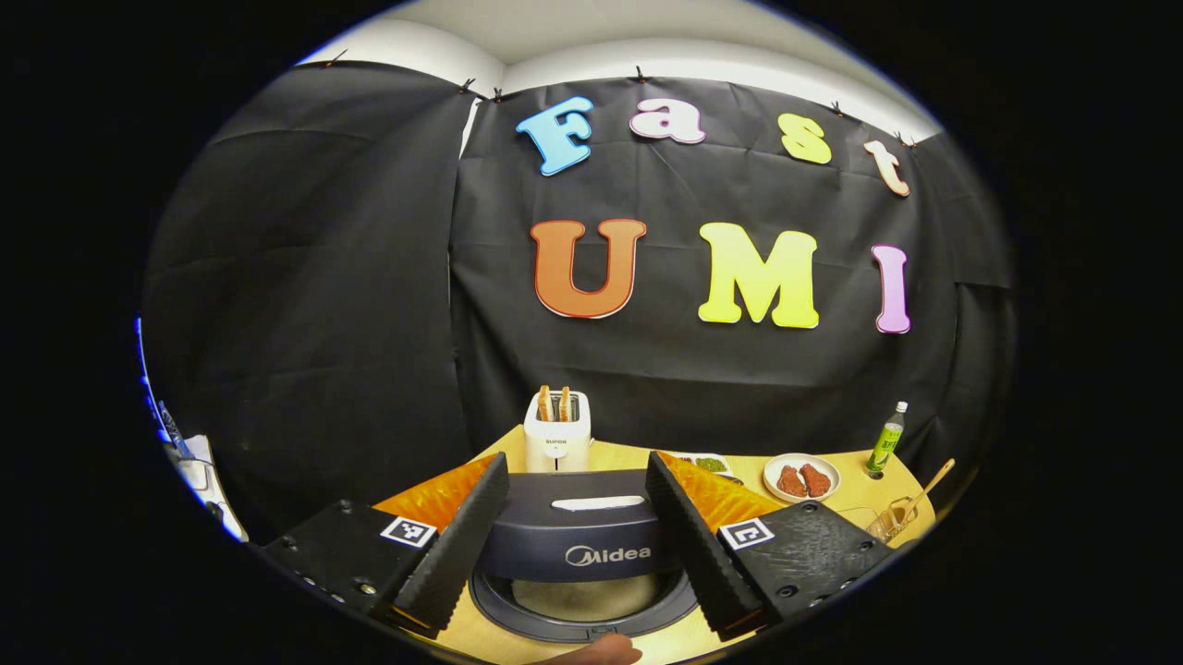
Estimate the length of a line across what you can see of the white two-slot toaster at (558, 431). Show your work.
Actual span ~ 11.0 cm
Endpoints: (525, 433), (590, 430)
Apparent span = sqrt((590 - 525)**2 + (433 - 430)**2) = 65 px
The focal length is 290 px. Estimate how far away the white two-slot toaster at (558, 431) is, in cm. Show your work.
Distance from the camera = focal length * actual span / apparent span = 290 * 11.0 / 65 = 49.1 cm
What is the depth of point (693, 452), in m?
0.733
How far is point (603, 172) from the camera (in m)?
0.708
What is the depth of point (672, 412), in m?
0.733
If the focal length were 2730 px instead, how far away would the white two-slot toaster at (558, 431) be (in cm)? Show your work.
Distance from the camera = focal length * actual span / apparent span = 2730 * 11.0 / 65 = 462.0 cm
